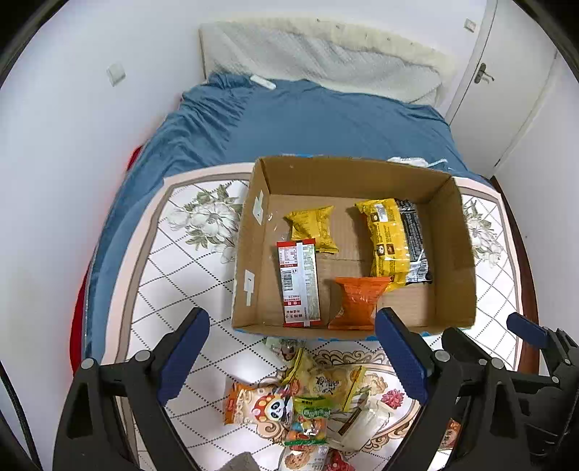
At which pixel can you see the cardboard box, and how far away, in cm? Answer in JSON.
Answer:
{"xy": [452, 225], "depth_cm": 28.3}

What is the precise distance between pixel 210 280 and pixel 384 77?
132.3 cm

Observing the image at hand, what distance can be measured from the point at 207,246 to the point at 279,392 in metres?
0.253

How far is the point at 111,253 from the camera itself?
0.333 metres

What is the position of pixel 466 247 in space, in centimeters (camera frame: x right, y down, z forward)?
(25.5, 0.6, 25.0)

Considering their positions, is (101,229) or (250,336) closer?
(250,336)

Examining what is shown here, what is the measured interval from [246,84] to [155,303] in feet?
3.835

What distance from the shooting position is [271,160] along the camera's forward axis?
31.1 cm

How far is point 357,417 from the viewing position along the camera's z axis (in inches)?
10.22

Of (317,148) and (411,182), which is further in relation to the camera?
(317,148)

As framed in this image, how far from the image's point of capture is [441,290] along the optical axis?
0.301 m

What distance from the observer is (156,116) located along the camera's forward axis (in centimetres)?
72.6

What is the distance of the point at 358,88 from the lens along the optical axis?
0.999 m

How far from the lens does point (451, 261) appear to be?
0.282 metres

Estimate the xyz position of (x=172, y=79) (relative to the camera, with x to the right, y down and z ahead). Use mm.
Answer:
(-569, -788, 732)

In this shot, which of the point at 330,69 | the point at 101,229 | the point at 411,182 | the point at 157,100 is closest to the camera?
the point at 411,182

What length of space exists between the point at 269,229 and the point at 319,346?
0.208 meters

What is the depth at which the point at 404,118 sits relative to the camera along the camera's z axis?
89.7 cm
